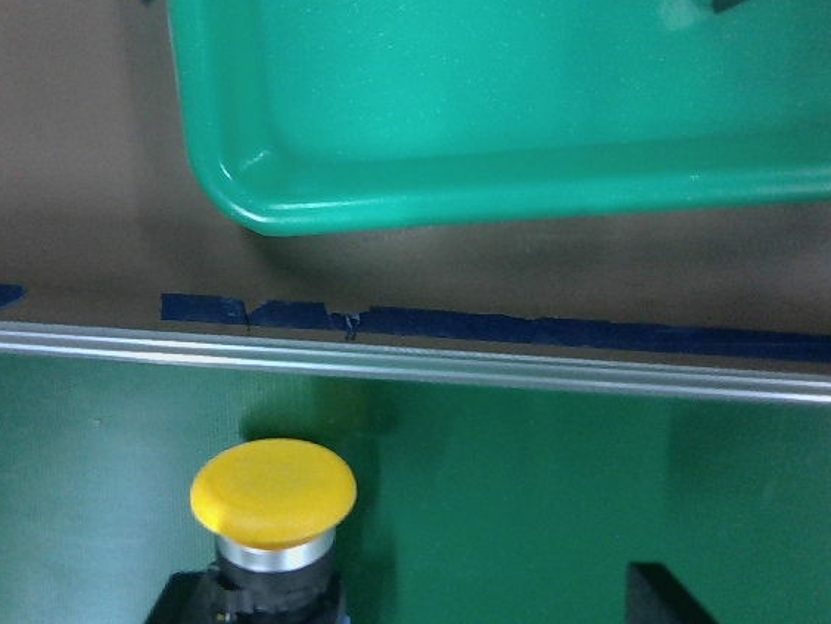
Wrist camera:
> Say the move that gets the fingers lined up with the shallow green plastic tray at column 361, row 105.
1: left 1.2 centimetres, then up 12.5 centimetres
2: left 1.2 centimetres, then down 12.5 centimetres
1
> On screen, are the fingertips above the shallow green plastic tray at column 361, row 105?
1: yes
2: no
2
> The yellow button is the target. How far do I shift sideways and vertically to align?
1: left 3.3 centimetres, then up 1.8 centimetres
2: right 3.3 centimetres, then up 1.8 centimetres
1
